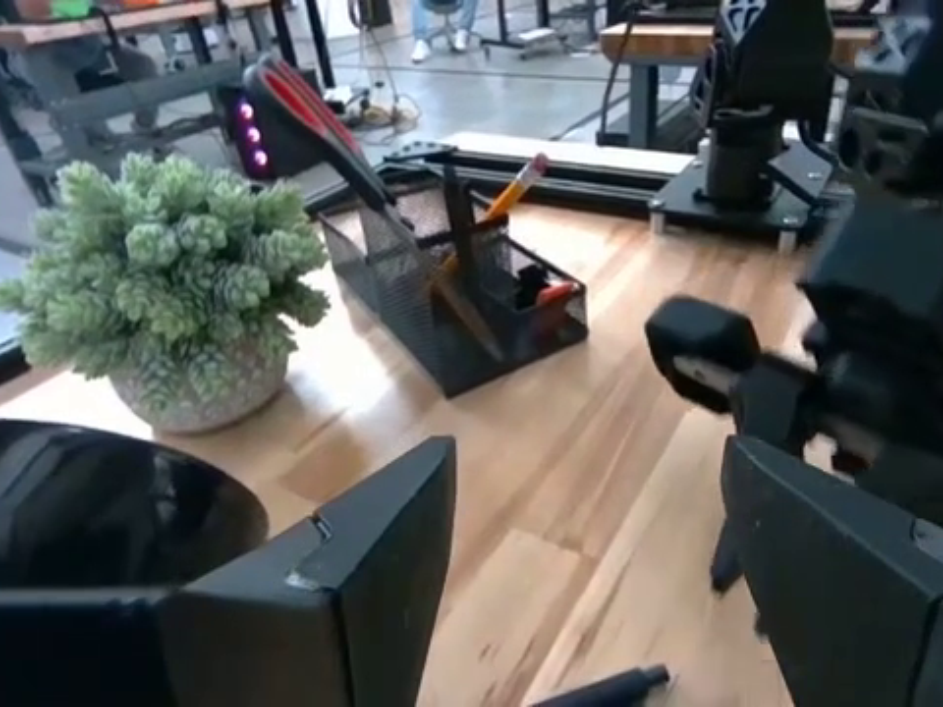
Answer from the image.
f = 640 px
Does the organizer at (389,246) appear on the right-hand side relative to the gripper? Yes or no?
No.
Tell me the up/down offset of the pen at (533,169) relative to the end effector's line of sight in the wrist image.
3.5 centimetres up.
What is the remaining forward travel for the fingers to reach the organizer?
27.2 centimetres.
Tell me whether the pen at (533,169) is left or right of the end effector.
Left.
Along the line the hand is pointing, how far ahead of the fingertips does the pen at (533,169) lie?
24.7 centimetres.
